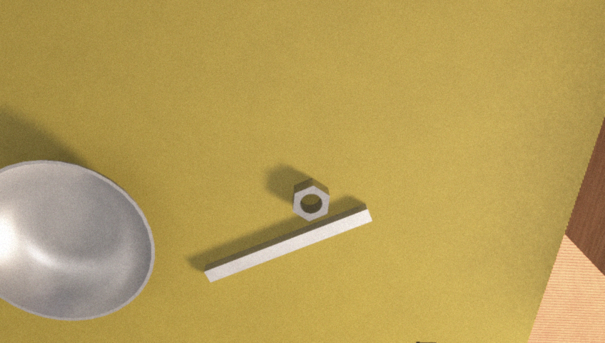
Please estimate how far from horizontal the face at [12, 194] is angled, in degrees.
roughly 39 deg
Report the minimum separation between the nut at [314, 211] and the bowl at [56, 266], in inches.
roughly 5 in
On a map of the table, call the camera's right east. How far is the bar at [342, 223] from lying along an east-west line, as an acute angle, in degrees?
roughly 23 deg
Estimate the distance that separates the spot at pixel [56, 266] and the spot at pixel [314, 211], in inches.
roughly 10 in
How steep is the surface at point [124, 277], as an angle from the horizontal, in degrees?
roughly 48 deg
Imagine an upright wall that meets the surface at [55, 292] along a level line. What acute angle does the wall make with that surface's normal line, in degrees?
roughly 48 deg
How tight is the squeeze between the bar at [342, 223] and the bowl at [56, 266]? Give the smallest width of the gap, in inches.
roughly 2 in
